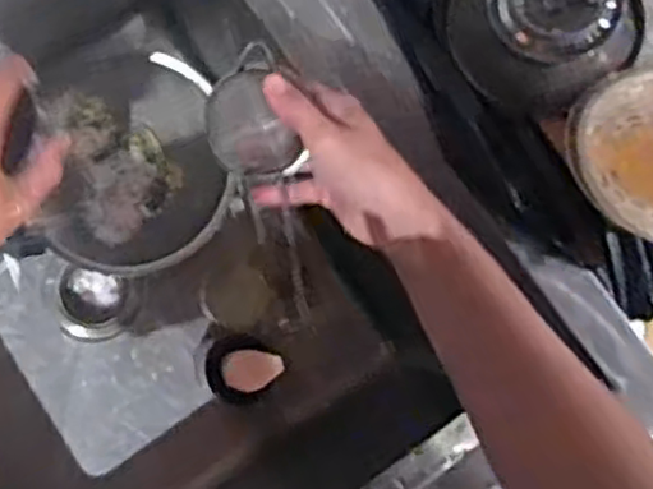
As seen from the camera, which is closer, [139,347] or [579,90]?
[579,90]

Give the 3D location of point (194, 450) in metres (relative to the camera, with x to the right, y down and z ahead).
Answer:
(-0.151, 0.221, 0.969)

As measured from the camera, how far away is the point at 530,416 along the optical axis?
1.751 feet

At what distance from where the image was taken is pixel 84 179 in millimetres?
918

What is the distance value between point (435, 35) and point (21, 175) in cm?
37.6

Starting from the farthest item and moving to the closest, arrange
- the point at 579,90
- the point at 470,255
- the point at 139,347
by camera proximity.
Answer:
the point at 139,347
the point at 579,90
the point at 470,255

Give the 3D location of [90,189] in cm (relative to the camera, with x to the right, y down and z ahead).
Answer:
(-26.2, -5.9, 91.9)

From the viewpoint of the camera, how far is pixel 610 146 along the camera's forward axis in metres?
0.676

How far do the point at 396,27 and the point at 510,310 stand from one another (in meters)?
0.279

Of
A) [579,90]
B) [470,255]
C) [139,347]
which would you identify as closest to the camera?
[470,255]

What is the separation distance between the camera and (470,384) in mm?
547

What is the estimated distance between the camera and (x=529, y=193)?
2.297 feet

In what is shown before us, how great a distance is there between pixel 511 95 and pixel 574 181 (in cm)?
8.9

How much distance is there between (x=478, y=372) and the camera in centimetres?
54.5

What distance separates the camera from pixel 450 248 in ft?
1.755

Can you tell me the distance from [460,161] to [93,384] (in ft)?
1.566

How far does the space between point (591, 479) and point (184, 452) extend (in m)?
0.541

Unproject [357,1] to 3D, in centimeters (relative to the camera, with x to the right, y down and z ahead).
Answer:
(2.2, -19.8, 70.1)

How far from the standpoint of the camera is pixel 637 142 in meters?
0.672

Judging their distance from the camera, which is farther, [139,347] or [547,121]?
[139,347]

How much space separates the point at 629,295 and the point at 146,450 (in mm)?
505

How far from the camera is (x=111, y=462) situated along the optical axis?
93.4 cm
